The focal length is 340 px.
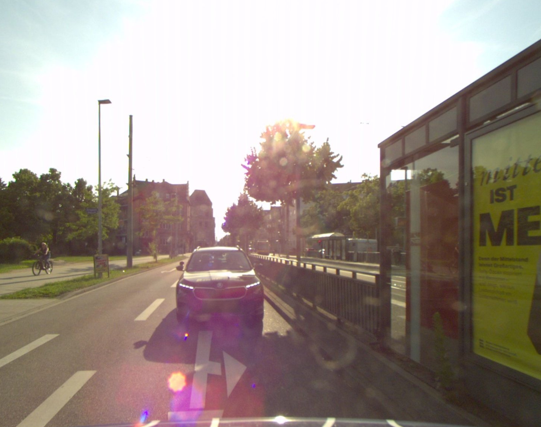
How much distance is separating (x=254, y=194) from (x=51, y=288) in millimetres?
8462

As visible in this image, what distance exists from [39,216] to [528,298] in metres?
51.6

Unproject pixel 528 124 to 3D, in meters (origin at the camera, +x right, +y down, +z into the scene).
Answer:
(1.61, -0.55, 2.58)

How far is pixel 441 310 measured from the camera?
3.51 m

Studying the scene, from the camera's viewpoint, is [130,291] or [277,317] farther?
[130,291]

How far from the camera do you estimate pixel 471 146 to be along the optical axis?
305cm

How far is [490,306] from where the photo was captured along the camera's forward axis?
2761 millimetres

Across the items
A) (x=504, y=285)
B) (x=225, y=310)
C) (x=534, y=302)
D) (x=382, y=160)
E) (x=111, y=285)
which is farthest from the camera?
(x=111, y=285)

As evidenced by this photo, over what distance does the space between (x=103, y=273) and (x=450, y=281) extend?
15.5m

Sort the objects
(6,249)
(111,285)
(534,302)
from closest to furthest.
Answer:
(534,302), (111,285), (6,249)

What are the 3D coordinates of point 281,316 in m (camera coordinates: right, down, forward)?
(0.18, 2.24, 7.29)

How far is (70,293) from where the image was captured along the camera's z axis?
10795 mm

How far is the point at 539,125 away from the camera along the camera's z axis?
2439mm

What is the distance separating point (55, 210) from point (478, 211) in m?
58.3

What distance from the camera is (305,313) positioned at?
743 cm

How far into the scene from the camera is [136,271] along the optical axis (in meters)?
20.4

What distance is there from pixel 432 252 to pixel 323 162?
836cm

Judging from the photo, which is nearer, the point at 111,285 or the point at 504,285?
the point at 504,285

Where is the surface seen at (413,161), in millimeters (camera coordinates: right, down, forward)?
(1396, -500, 3828)

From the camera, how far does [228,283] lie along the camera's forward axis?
6.41 metres

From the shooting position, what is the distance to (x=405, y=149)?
3.99 m

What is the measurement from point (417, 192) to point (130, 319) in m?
6.52
